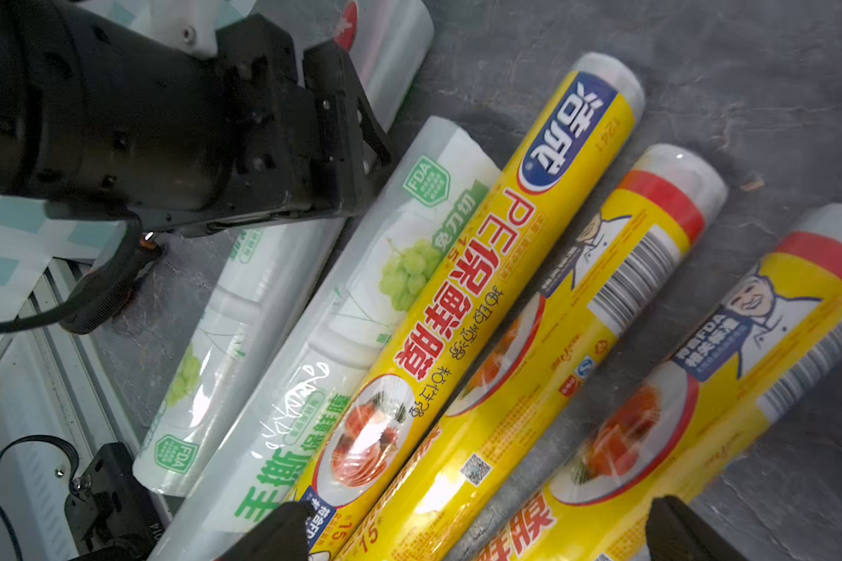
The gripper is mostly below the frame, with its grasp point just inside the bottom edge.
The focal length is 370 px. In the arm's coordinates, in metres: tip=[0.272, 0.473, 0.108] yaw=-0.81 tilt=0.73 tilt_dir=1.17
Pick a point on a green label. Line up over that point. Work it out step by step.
Green label: pixel (173, 454)
Going straight down, the gripper lands at: (539, 468)
Offset right in the image ≈ -0.204 m
Offset up in the image ≈ 0.000 m
Image right, in the arm's axes = (cos(yaw), sin(yaw)) = (cos(-0.81), sin(-0.81)) = (0.689, -0.724)
Image up, in the arm's axes = (-sin(yaw), cos(yaw)) = (0.724, 0.689)
Move = offset right × image right + offset up × image up = -0.204 × (0.689, -0.724) + 0.000 × (0.724, 0.689) = (-0.141, 0.148) m
Goal = tip + move = (0.272, 0.473) + (-0.141, 0.148) = (0.131, 0.621) m
Length of the move = √((-0.141)² + 0.148²) = 0.204 m
Lined up already (within 0.02 m)? 0.204 ≥ 0.02, so no
